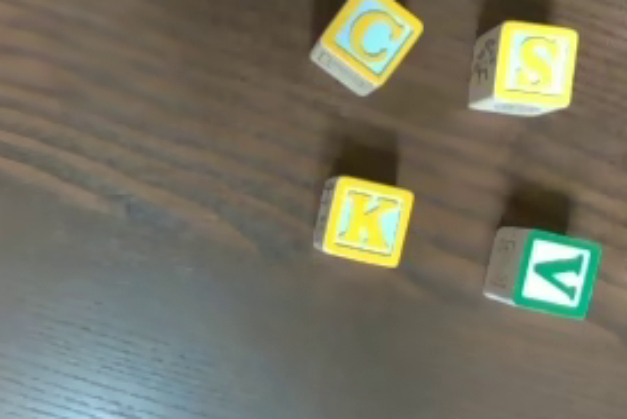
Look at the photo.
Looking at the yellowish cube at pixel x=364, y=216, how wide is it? 0.034 metres.
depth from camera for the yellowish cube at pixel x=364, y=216 0.285 metres.
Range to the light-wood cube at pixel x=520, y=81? 0.283 metres.
